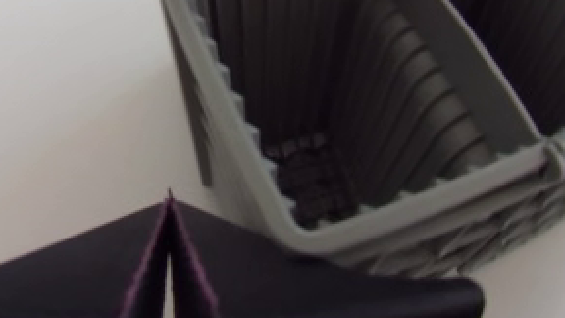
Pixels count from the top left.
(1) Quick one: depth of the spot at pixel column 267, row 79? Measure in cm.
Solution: The camera is 16.4 cm from the spot at pixel column 267, row 79.
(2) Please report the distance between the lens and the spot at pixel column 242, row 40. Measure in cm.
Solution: Somewhere near 14.7 cm.
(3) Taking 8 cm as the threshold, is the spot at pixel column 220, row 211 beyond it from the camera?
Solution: Yes
